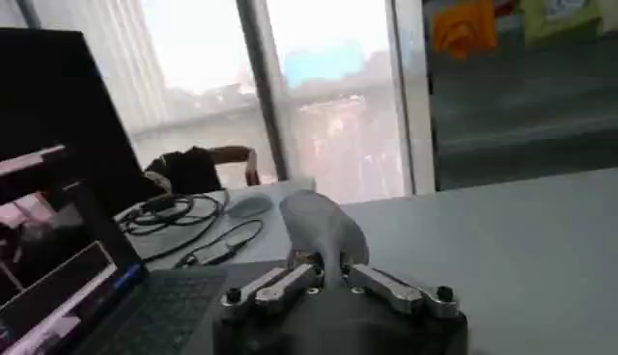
viewer distance to the spot at pixel (x=380, y=80) (mm): 1612
lens-to-spot at pixel (x=497, y=189) distance (mm): 571
camera depth of the spot at pixel (x=208, y=210) (mm): 752
sensor-to-spot at pixel (x=452, y=119) distance (mm): 1378
sensor-to-spot at pixel (x=405, y=257) distance (mm): 439
d(the spot at pixel (x=497, y=189), the spot at pixel (x=208, y=210)) (mm): 609
camera depth of the spot at pixel (x=470, y=76) (mm): 1369
the spot at pixel (x=455, y=265) camera depth (mm): 401
